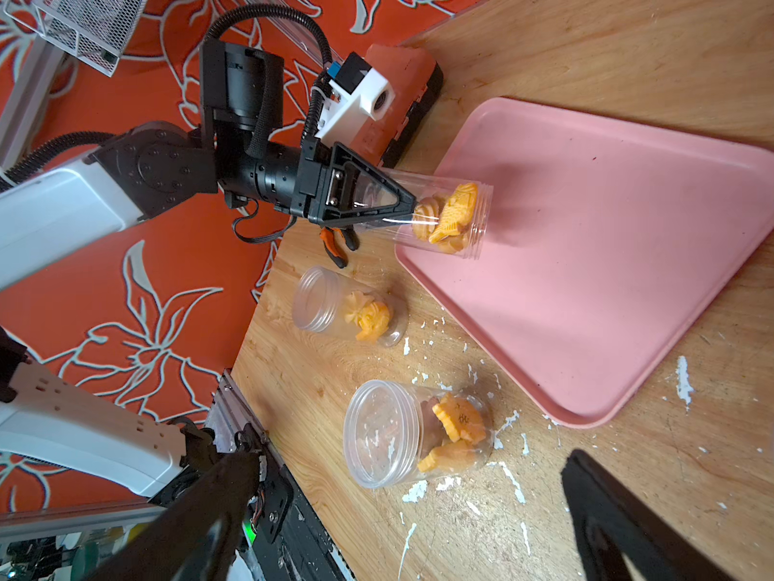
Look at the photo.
Operator: In a horizontally flipped, selfie-style version of this photo, is the pink tray at (634, 212) on the right or left?
Robot: Left
Operator: If this photo were printed across a two-page spread, which page would the pink tray at (634, 212) be on, right or left?
Robot: Right
